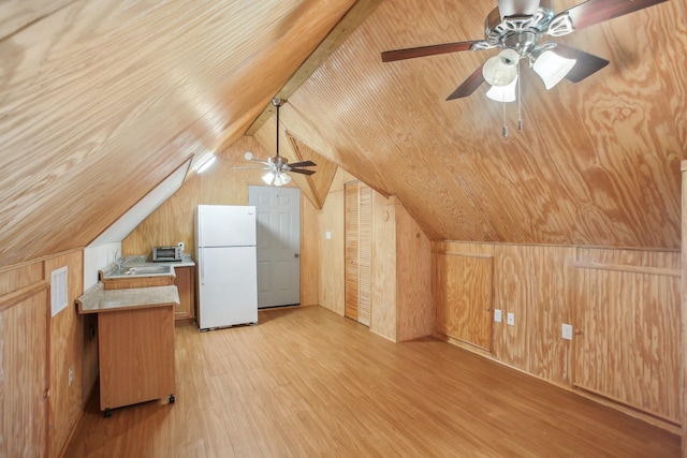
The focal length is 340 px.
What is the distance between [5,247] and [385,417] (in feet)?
8.11

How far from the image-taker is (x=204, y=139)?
9.97 feet

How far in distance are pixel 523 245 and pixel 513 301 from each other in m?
0.60

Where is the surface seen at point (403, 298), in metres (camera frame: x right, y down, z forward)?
(0.75, 0.87, 4.29)

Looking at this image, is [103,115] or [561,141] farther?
[561,141]

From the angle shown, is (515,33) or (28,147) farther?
(515,33)

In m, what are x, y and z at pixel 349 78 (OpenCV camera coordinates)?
(0.05, -1.29, 2.93)

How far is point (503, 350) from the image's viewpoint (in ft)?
11.8

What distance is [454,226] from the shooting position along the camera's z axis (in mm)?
3914

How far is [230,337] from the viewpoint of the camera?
447 centimetres

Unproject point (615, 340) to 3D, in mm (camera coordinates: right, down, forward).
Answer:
(2158, 885, 2717)

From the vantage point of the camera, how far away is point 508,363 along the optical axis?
11.6 feet

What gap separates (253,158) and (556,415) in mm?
5182

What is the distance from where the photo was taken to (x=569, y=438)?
2328 mm

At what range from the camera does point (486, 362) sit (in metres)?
3.67

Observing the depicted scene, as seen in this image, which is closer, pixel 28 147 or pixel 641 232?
pixel 28 147

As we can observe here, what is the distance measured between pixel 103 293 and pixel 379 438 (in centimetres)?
265

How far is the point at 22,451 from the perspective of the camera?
1.59 meters

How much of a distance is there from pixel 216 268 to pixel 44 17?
452 centimetres

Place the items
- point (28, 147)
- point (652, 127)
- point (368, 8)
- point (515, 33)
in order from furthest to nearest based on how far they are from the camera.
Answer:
point (368, 8) > point (652, 127) > point (515, 33) > point (28, 147)

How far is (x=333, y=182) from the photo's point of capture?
19.0ft

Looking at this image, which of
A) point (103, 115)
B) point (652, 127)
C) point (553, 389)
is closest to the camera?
point (103, 115)

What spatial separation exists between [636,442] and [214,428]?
2885mm
